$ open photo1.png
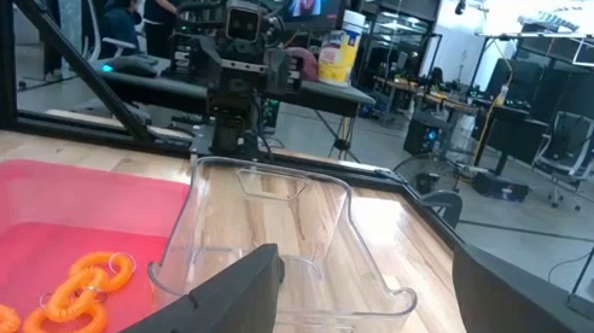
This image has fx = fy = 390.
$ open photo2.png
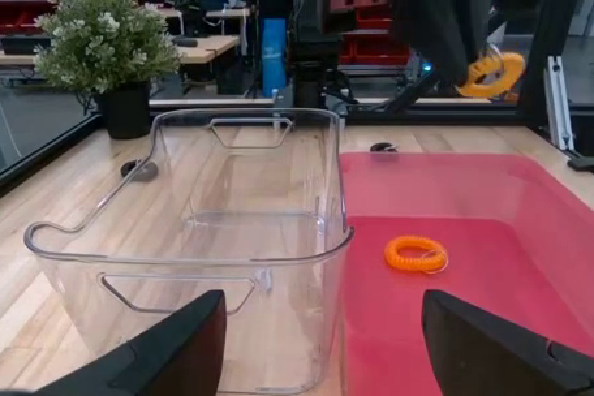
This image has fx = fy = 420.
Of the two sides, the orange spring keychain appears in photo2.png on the right.
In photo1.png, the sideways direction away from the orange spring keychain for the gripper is right.
